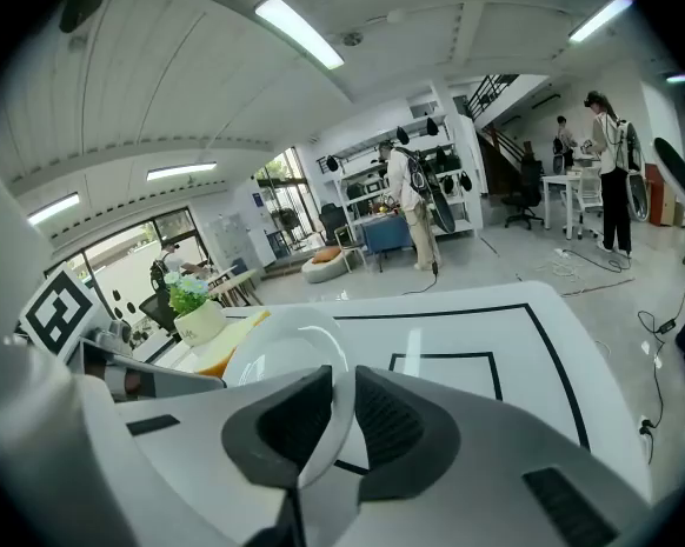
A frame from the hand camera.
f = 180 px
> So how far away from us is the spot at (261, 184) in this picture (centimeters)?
About 468.4 cm.
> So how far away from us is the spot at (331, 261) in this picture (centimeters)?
About 269.4 cm.
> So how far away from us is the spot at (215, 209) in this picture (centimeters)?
About 366.3 cm.
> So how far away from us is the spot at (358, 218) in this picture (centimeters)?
About 333.3 cm.
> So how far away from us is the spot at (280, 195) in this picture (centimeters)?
About 513.4 cm.
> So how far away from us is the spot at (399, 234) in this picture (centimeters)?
About 201.0 cm.
